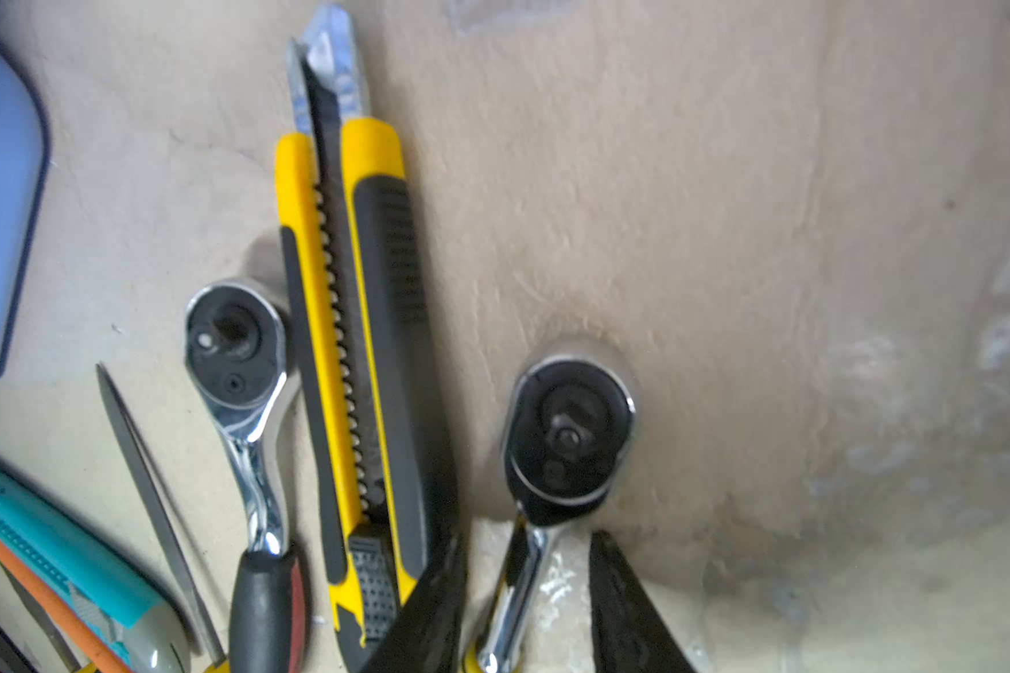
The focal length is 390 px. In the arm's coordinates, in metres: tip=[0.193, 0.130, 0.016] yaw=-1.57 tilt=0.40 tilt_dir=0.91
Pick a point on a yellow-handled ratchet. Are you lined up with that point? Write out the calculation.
Yellow-handled ratchet: at (569, 435)
Spot straight below the gripper: (523, 561)
Offset right in the image ≈ 0.012 m
Offset up in the image ≈ 0.035 m
Image right, in the arm's axes = (cos(yaw), sin(yaw)) = (cos(-1.57), sin(-1.57)) = (0.001, -1.000)
Image up, in the arm's axes = (-sin(yaw), cos(yaw)) = (1.000, 0.001)
Move = offset right × image right + offset up × image up = 0.012 × (0.001, -1.000) + 0.035 × (1.000, 0.001) = (0.035, -0.012) m
New position = tip + move = (0.193, 0.130) + (0.035, -0.012) = (0.228, 0.118) m
Length of the move = √(0.035² + (-0.012)²) = 0.037 m
Lined up (within 0.02 m)? 0.037 ≥ 0.02, so no
